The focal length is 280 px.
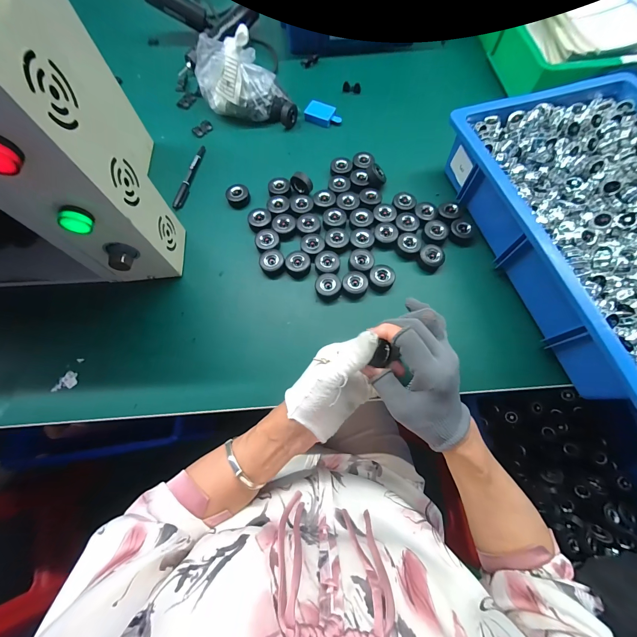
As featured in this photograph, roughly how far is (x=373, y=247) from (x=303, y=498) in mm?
362

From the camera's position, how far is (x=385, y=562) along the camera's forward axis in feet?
0.84

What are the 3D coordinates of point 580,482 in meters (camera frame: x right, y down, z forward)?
(0.484, 0.303, 0.520)

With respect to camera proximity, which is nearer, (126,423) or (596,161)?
(596,161)

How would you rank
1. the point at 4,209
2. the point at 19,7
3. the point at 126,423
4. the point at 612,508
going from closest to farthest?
the point at 19,7
the point at 4,209
the point at 612,508
the point at 126,423

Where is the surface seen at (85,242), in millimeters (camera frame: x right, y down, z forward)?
(-274, -90, 331)

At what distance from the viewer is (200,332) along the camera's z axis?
400mm

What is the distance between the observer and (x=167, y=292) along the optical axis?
1.369ft

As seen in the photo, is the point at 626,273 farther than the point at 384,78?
No

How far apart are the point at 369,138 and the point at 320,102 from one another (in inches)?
4.65

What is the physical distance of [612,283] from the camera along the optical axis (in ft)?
1.10

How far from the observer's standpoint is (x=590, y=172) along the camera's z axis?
0.39m

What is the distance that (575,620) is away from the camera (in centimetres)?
23.6

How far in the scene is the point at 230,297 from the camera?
423mm

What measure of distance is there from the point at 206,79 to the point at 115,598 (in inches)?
27.88

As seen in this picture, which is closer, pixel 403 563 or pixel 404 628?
pixel 404 628

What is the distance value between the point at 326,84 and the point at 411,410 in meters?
0.64

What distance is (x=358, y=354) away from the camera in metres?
0.28

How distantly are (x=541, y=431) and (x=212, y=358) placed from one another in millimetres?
623

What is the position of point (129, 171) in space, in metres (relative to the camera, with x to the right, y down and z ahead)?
(-0.212, -0.164, 0.315)

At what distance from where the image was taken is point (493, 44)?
56.7 centimetres

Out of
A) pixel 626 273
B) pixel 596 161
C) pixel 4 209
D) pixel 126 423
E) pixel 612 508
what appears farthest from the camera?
pixel 126 423

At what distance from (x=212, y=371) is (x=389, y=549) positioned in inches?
11.31
